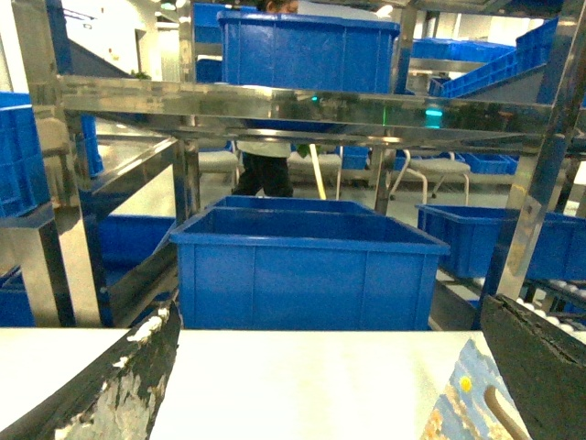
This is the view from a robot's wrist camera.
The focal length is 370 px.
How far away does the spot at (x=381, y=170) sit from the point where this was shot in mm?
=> 1216
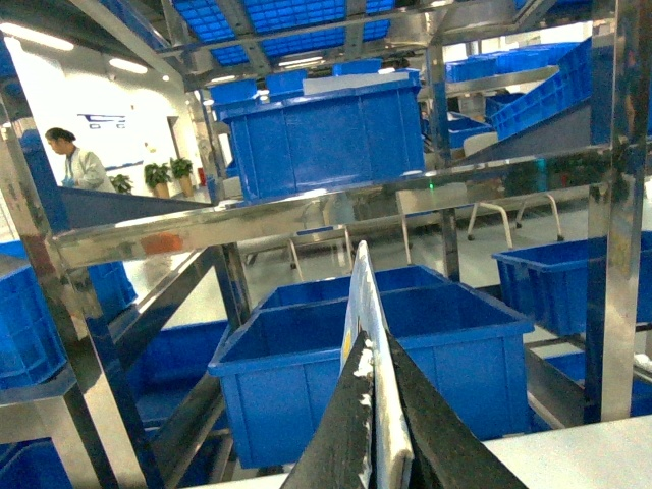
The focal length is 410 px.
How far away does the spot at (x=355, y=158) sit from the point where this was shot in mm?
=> 717
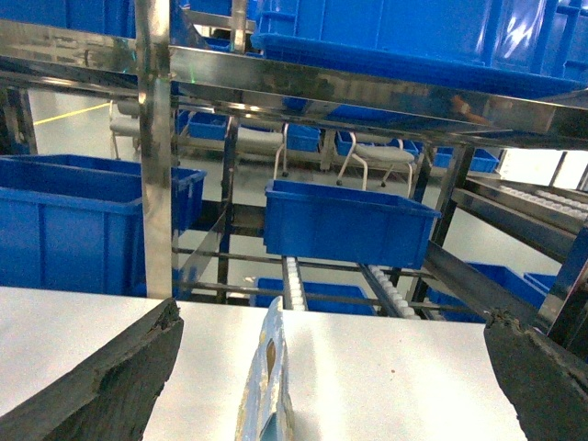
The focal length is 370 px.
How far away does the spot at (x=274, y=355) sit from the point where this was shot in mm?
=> 306
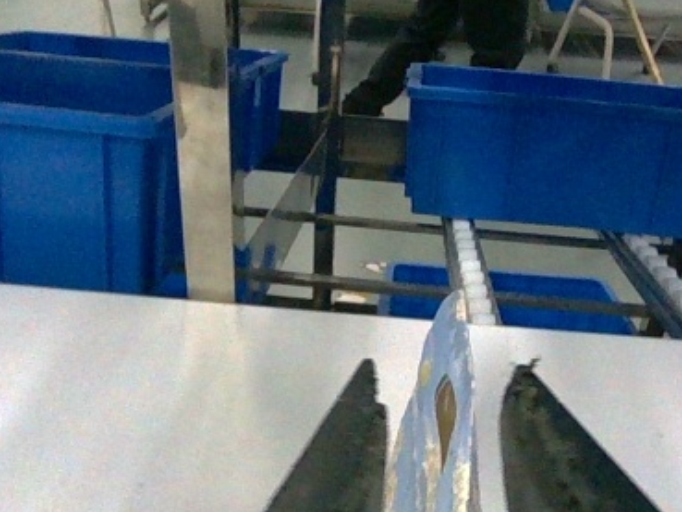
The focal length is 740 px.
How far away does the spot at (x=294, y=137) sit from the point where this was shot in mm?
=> 1213
